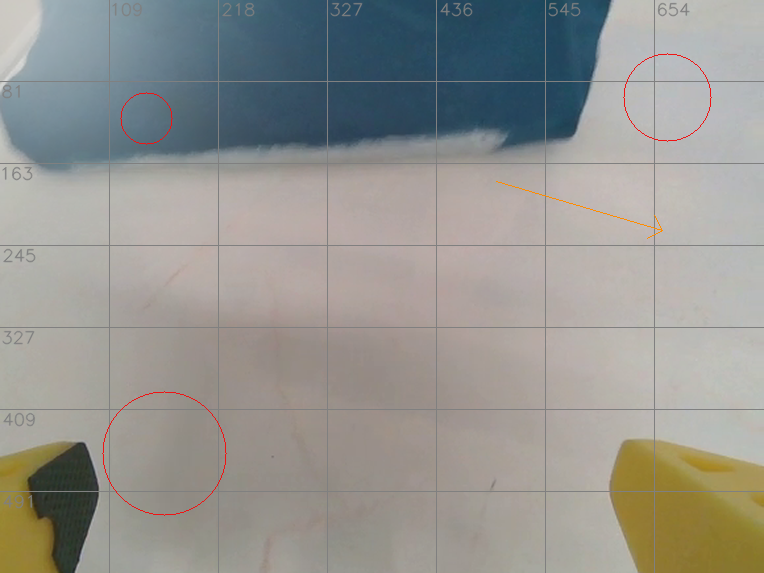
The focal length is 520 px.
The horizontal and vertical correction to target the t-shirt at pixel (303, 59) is 1.9 centimetres to the left and 6.0 centimetres up.
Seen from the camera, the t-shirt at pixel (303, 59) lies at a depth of 21.5 centimetres.
